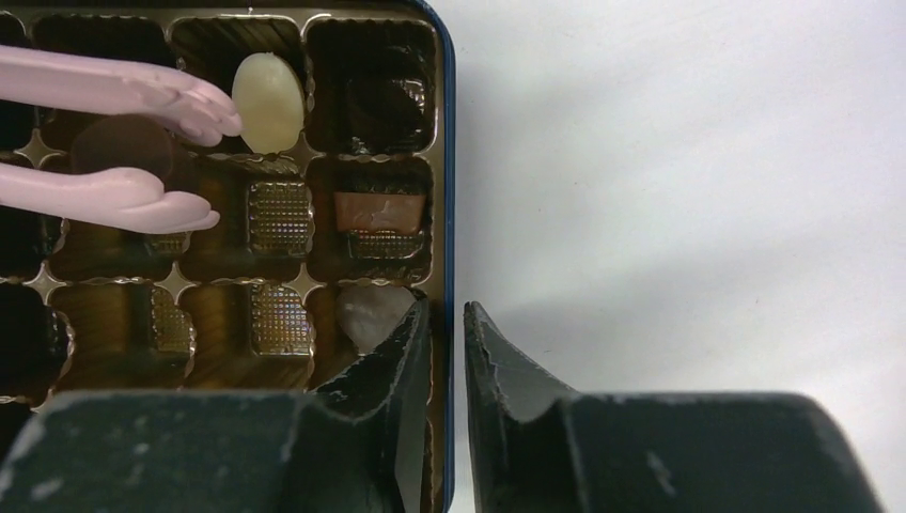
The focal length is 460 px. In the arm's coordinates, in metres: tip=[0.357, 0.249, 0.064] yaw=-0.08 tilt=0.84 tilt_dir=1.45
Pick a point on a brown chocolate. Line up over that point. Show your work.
Brown chocolate: at (369, 213)
Spot straight below the gripper: (445, 310)
Offset right in the picture ≈ -0.029 m
Offset up in the picture ≈ 0.033 m
Picture right, in the arm's axes = (cos(yaw), sin(yaw)) = (cos(-0.08), sin(-0.08)) = (0.997, -0.080)
Picture up, in the arm's axes = (-sin(yaw), cos(yaw)) = (0.080, 0.997)
Move = offset right × picture right + offset up × picture up = -0.029 × (0.997, -0.080) + 0.033 × (0.080, 0.997) = (-0.026, 0.035) m
New position = tip + move = (0.357, 0.249) + (-0.026, 0.035) = (0.331, 0.284) m
Length of the move = √((-0.026)² + 0.035²) = 0.044 m
Lined up to begin with (within 0.02 m)? 0.044 ≥ 0.02, so no
